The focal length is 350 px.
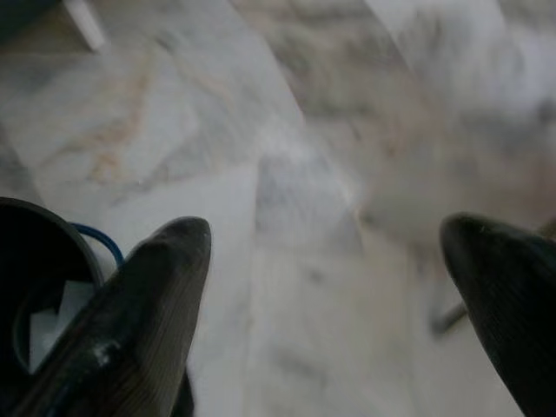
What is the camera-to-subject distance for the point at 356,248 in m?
0.761

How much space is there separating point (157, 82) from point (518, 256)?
0.878 m

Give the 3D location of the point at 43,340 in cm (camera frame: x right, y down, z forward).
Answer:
(-38.4, 22.5, 57.9)

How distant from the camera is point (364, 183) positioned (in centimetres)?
81.2

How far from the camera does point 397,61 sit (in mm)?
899

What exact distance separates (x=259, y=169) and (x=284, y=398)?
46.1cm

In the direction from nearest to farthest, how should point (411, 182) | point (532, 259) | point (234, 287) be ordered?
point (532, 259)
point (234, 287)
point (411, 182)

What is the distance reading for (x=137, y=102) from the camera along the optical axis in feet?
2.675

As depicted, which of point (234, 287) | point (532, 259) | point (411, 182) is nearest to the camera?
point (532, 259)

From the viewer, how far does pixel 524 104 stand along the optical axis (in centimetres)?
91.6

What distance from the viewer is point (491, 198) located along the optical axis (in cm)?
84.6

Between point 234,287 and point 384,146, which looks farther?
point 384,146

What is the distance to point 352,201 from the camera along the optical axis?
2.606 ft

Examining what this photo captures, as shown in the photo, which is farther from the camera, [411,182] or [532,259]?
[411,182]

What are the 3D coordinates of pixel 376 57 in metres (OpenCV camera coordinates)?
(0.259, -0.376, 0.894)

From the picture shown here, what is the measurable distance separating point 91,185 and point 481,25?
43.03 inches

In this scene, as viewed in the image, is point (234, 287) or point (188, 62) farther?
point (188, 62)

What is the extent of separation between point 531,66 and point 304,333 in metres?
0.936

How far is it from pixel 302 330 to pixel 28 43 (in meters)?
0.910

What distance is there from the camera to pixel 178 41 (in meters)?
0.850

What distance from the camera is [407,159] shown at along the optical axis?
841mm

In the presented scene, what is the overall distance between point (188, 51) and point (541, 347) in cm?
91.5

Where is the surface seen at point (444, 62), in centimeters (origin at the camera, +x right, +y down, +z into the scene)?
(44.4, -37.2, 91.5)
